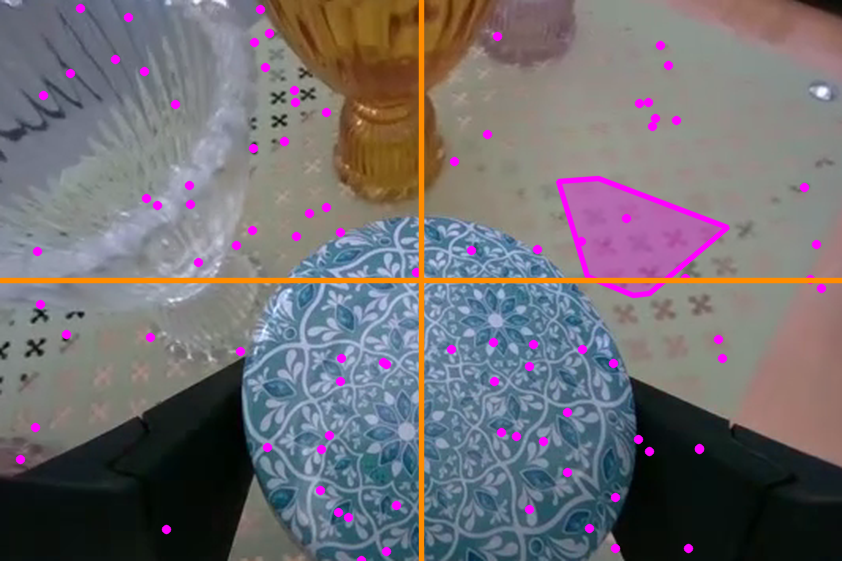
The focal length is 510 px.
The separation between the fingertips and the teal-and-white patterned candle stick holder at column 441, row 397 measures 35 mm.
